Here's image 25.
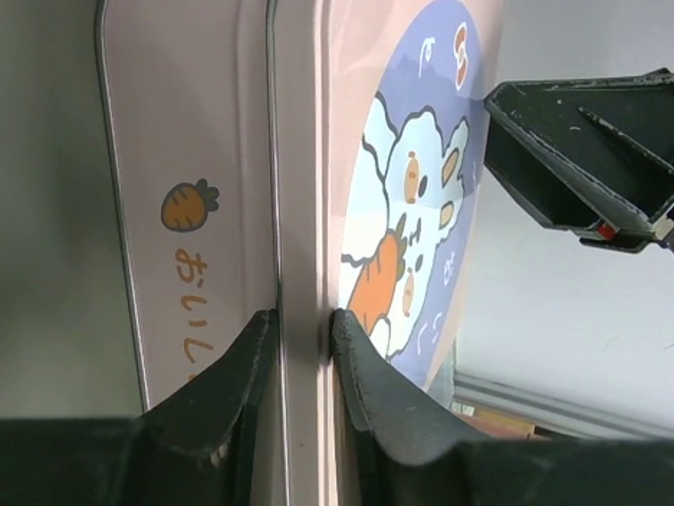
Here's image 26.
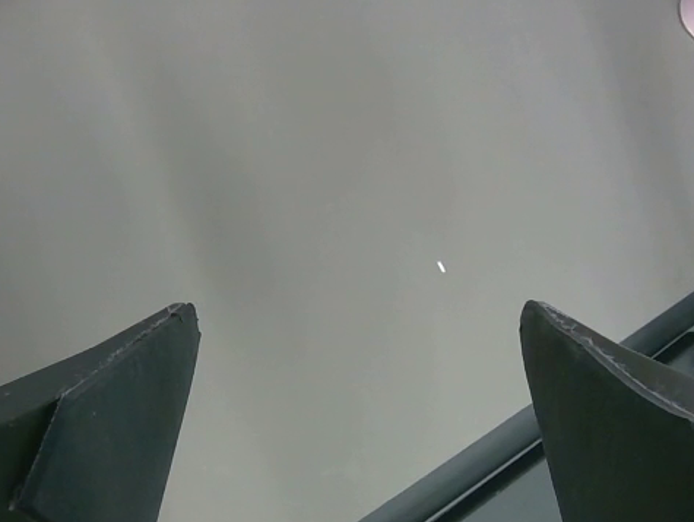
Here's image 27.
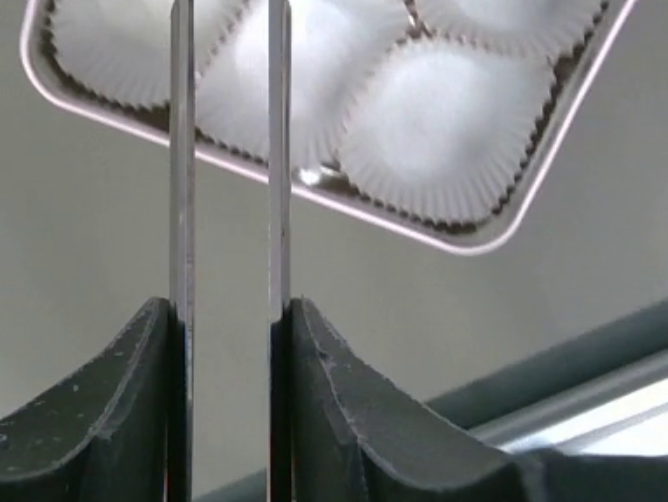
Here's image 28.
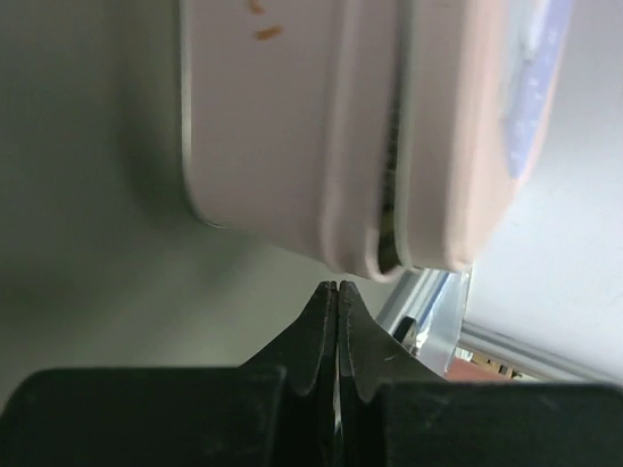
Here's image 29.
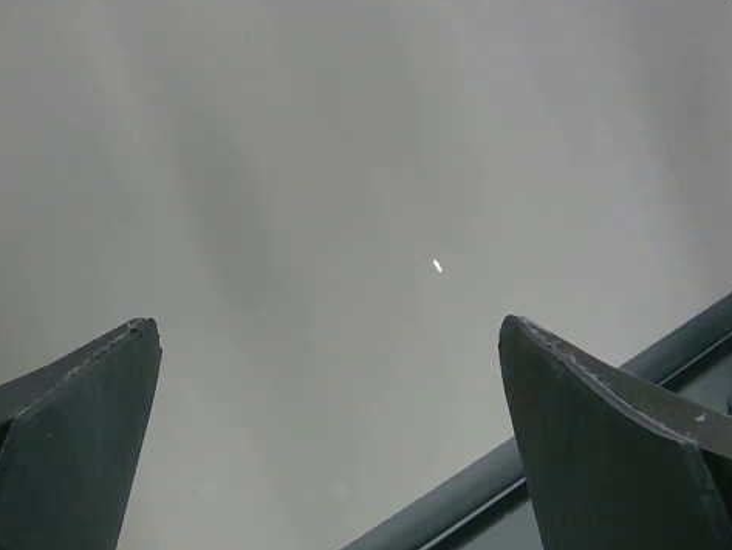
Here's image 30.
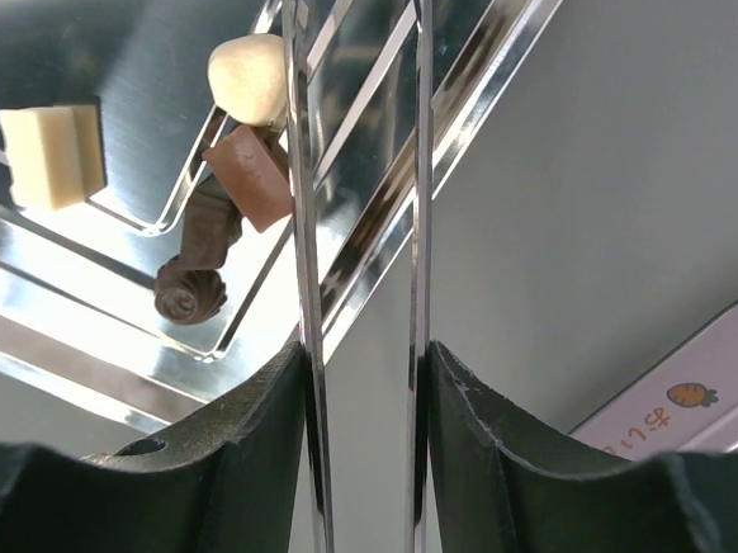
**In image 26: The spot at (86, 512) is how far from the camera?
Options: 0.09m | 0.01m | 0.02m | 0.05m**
0.09m

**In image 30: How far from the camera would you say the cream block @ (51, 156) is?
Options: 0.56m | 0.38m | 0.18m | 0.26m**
0.18m

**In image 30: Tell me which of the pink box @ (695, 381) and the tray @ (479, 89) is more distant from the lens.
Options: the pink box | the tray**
the pink box

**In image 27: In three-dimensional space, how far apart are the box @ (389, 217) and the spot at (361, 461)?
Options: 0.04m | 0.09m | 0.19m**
0.19m

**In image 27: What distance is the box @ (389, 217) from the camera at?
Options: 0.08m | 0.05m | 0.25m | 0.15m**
0.25m

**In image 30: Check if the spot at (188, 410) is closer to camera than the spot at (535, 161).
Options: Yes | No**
No

